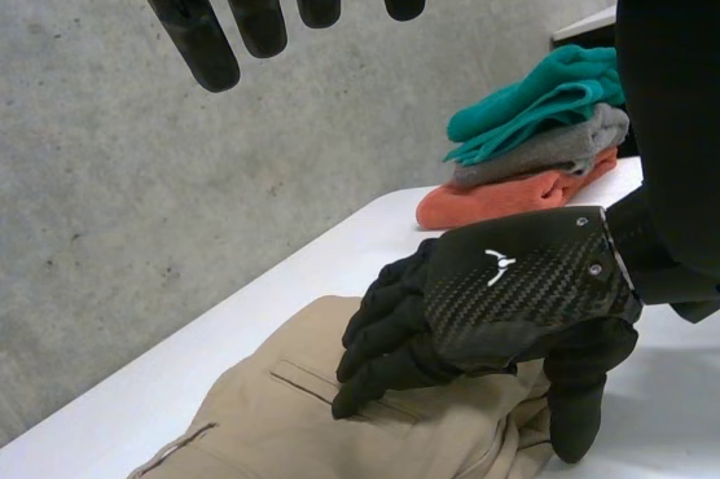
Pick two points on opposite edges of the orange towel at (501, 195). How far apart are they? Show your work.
True size ≈ 25.6 cm
Edges: (416, 214), (607, 172)
Apparent size = √((607 − 416)² + (214 − 172)²) = 196 px
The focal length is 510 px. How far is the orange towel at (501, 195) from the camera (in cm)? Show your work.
Distance from the camera = focal length × true size / apparent size = 510 × 25.6 / 196 = 66.6 cm
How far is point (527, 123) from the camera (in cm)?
57.7
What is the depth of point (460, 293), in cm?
24.1
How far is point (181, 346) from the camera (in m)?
0.62
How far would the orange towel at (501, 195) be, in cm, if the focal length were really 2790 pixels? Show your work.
Distance from the camera = focal length × true size / apparent size = 2790 × 25.6 / 196 = 364.4 cm
